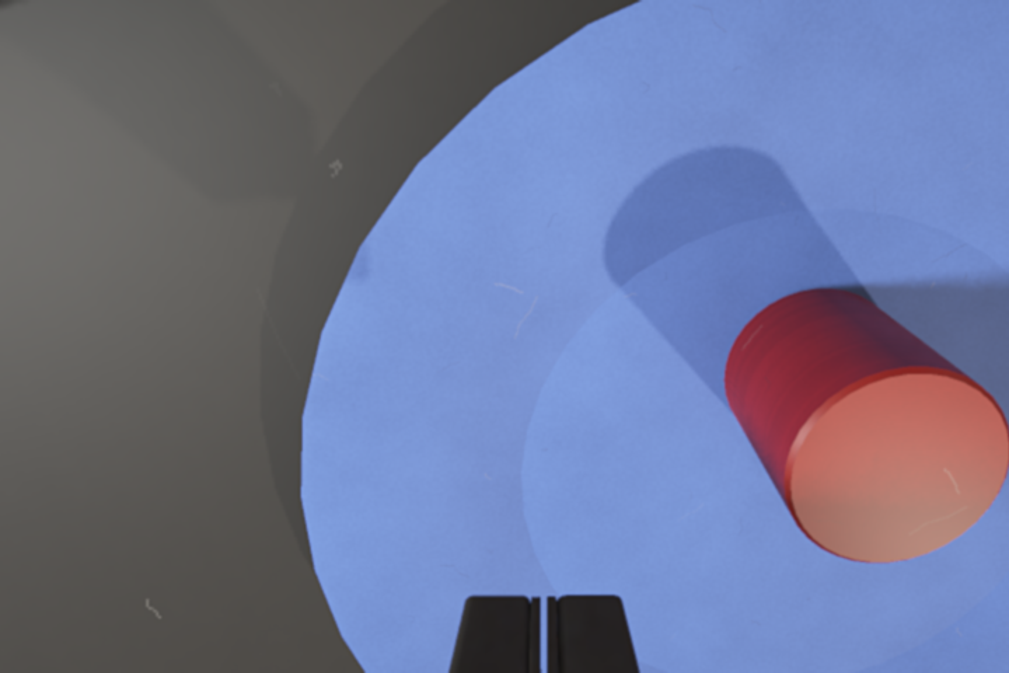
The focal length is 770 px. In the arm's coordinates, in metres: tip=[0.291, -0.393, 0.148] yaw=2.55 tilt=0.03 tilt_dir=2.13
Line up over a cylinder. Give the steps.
Cylinder: at (865, 426)
Where the gripper would land: (534, 423)
Gap right in the picture ≈ 0.058 m
Gap up in the picture ≈ 0.022 m
Picture right, in the arm's axes = (cos(yaw), sin(yaw)) = (cos(2.55), sin(2.55)) = (-0.830, 0.558)
Picture up, in the arm's axes = (-sin(yaw), cos(yaw)) = (-0.558, -0.830)
Move = gap right × picture right + gap up × picture up = 0.058 × (-0.830, 0.558) + 0.022 × (-0.558, -0.830) = (-0.060, 0.014) m
Goal = tip + move = (0.291, -0.393) + (-0.060, 0.014) = (0.231, -0.379) m
Distance to move = √((-0.060)² + 0.014²) = 0.062 m
Lined up to begin with (within 0.02 m)? 0.062 ≥ 0.02, so no
